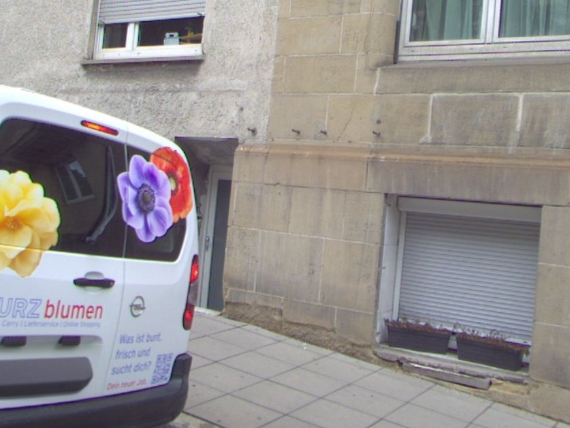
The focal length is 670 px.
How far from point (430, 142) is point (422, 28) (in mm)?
1387

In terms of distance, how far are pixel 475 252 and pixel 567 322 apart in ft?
3.55

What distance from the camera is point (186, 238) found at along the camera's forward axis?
3352mm

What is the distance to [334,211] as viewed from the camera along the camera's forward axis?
257 inches

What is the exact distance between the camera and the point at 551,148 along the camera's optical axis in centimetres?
558

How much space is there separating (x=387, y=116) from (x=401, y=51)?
70cm

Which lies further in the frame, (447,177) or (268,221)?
(268,221)

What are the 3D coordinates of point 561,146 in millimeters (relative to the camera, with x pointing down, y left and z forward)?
(-537, -2308, 5547)

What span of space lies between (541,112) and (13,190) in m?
4.52

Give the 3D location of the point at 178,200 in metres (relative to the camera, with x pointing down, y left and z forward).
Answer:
(-0.07, 0.52, 3.31)

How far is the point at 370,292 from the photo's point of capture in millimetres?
6301

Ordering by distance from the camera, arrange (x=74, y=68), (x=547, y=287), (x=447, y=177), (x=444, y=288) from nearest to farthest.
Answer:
(x=547, y=287), (x=447, y=177), (x=444, y=288), (x=74, y=68)

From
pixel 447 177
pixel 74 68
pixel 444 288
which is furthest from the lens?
pixel 74 68

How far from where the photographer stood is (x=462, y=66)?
6060 mm

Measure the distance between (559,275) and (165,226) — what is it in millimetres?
3599

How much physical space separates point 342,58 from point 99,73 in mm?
3422

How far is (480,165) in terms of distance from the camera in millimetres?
5808

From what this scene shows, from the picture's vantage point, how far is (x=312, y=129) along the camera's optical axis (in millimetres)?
6786

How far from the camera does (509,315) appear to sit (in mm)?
6050

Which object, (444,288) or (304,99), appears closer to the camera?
(444,288)

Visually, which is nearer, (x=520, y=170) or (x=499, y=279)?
(x=520, y=170)

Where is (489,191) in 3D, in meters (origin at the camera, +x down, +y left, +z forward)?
(-0.19, -1.77, 5.75)

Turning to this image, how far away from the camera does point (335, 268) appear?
6.51m
